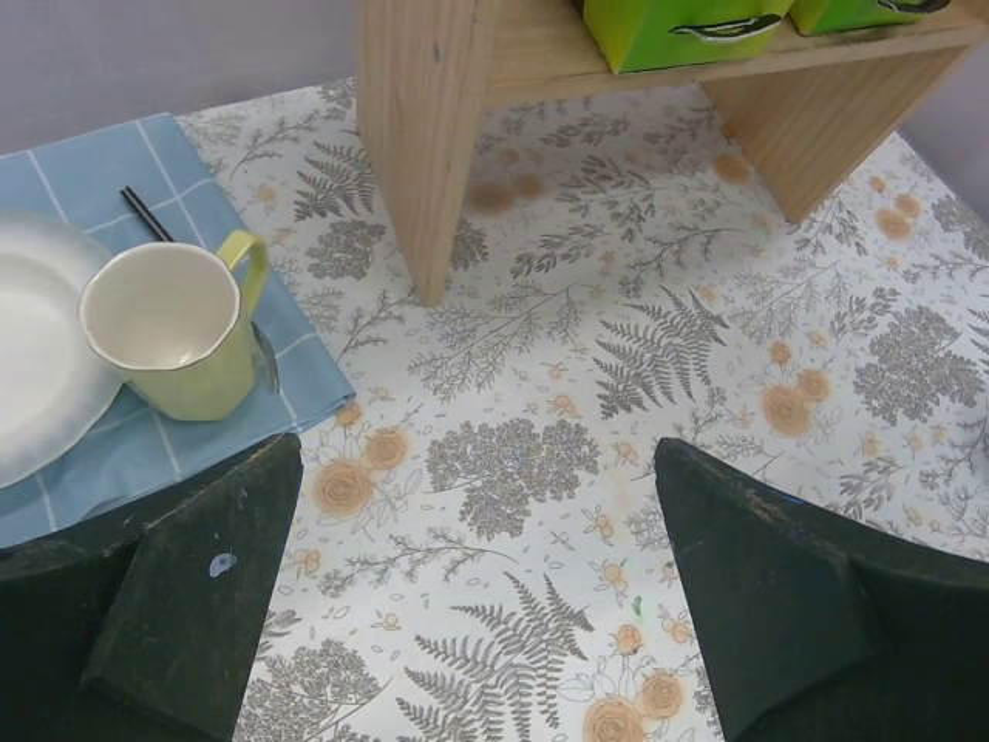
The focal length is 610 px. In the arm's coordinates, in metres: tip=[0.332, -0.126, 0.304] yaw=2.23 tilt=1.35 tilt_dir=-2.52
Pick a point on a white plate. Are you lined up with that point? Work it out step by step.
White plate: pixel (39, 356)
Spot straight below the gripper: (402, 597)
Error right in the image ≈ -0.256 m
Error up in the image ≈ 0.141 m
Image right, in the arm's axes = (cos(yaw), sin(yaw)) = (cos(2.23), sin(2.23)) = (-0.612, 0.790)
Image up, in the arm's axes = (-sin(yaw), cos(yaw)) = (-0.790, -0.612)
Move = error right × image right + error up × image up = -0.256 × (-0.612, 0.790) + 0.141 × (-0.790, -0.612) = (0.045, -0.289) m
New position = tip + move = (0.332, -0.126) + (0.045, -0.289) = (0.377, -0.415) m
Distance to move = √(0.045² + (-0.289)²) = 0.292 m
Lined up (within 0.02 m)? 0.292 ≥ 0.02, so no
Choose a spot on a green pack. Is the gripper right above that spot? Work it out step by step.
Green pack: pixel (696, 28)
Spot straight below the gripper: (402, 597)
Error right in the image ≈ 0.113 m
Error up in the image ≈ 0.240 m
Image right, in the arm's axes = (cos(yaw), sin(yaw)) = (cos(2.23), sin(2.23)) = (-0.612, 0.790)
Image up, in the arm's axes = (-sin(yaw), cos(yaw)) = (-0.790, -0.612)
Move = error right × image right + error up × image up = 0.113 × (-0.612, 0.790) + 0.240 × (-0.790, -0.612) = (-0.259, -0.058) m
New position = tip + move = (0.332, -0.126) + (-0.259, -0.058) = (0.073, -0.184) m
Distance to move = √((-0.259)² + (-0.058)²) = 0.265 m
Lined up (within 0.02 m)? 0.265 ≥ 0.02, so no
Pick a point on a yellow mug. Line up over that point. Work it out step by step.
Yellow mug: pixel (178, 333)
Spot straight below the gripper: (402, 597)
Error right in the image ≈ -0.149 m
Error up in the image ≈ 0.136 m
Image right, in the arm's axes = (cos(yaw), sin(yaw)) = (cos(2.23), sin(2.23)) = (-0.612, 0.790)
Image up, in the arm's axes = (-sin(yaw), cos(yaw)) = (-0.790, -0.612)
Move = error right × image right + error up × image up = -0.149 × (-0.612, 0.790) + 0.136 × (-0.790, -0.612) = (-0.016, -0.201) m
New position = tip + move = (0.332, -0.126) + (-0.016, -0.201) = (0.316, -0.327) m
Distance to move = √((-0.016)² + (-0.201)²) = 0.202 m
Already lined up (within 0.02 m)? 0.202 ≥ 0.02, so no
